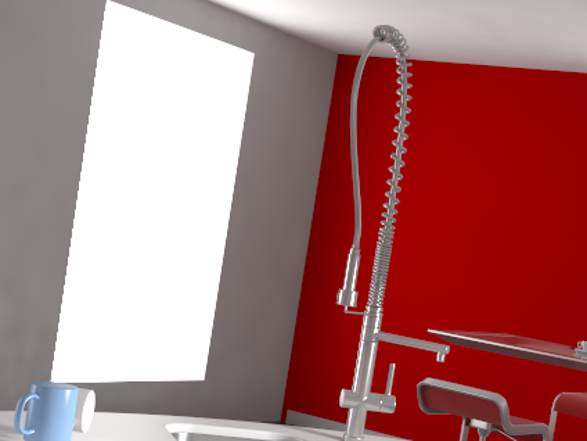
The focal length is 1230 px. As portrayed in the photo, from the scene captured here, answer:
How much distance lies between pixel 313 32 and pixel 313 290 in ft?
5.87

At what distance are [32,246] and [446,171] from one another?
280 cm

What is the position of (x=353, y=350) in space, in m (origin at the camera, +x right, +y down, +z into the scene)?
(0.41, 0.88, 8.37)

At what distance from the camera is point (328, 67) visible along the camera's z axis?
8.63m

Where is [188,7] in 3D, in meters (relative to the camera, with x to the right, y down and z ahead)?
(-0.60, -1.23, 7.44)

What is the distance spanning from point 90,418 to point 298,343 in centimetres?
635

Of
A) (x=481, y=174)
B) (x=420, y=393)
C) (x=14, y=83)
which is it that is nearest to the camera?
(x=420, y=393)

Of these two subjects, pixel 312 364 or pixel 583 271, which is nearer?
pixel 583 271

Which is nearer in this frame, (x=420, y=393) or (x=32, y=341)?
(x=420, y=393)

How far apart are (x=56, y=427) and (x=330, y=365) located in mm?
6395

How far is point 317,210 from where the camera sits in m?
8.66

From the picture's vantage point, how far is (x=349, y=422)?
276 centimetres

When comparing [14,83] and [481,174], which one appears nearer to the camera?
[14,83]

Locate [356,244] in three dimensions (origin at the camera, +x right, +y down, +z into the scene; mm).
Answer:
(137, 53, 2680)

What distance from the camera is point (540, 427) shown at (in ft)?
15.5

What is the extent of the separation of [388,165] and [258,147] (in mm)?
907

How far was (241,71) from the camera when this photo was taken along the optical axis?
8.02 metres

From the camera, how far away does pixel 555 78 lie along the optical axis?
25.3 ft

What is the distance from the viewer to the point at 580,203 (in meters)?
7.52

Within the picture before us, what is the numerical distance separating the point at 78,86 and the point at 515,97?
276 centimetres

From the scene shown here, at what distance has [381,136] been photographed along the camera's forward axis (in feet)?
27.6

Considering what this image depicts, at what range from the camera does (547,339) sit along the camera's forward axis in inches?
297

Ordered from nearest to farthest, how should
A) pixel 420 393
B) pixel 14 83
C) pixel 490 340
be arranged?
pixel 420 393, pixel 490 340, pixel 14 83
